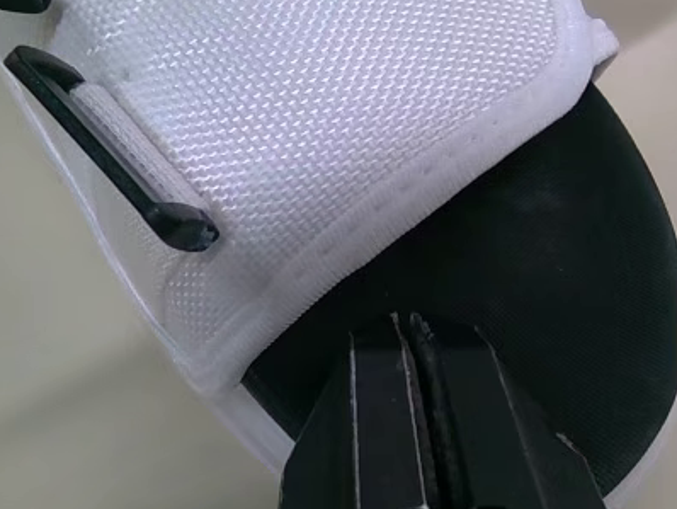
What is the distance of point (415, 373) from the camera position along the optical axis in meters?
0.077

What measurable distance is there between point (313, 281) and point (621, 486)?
56 millimetres

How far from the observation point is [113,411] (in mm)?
100

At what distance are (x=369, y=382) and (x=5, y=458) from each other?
0.060m

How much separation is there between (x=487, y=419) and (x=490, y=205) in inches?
1.82

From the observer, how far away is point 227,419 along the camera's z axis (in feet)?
0.326

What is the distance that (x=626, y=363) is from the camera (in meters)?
0.100

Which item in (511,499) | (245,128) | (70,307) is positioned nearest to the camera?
(511,499)

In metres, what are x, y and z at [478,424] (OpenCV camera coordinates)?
(0.014, 0.017, 0.066)

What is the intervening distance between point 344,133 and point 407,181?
0.034 ft

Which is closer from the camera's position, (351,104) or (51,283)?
(351,104)

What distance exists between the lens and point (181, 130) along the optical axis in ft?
0.293

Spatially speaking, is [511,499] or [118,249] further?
[118,249]

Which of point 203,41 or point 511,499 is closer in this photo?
point 511,499

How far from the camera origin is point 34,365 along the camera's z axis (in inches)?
4.14

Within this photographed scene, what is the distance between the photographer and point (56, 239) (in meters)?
0.119

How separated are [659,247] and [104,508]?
0.094 metres

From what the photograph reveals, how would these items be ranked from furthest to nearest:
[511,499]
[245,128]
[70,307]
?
[70,307] → [245,128] → [511,499]

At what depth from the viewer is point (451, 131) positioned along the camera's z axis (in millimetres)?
89

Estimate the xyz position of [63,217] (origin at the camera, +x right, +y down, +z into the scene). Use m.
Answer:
(-0.050, -0.007, 0.122)

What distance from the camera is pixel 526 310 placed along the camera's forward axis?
0.100 metres

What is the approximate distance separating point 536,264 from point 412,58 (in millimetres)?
36

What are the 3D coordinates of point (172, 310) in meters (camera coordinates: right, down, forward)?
(-0.024, 0.008, 0.095)
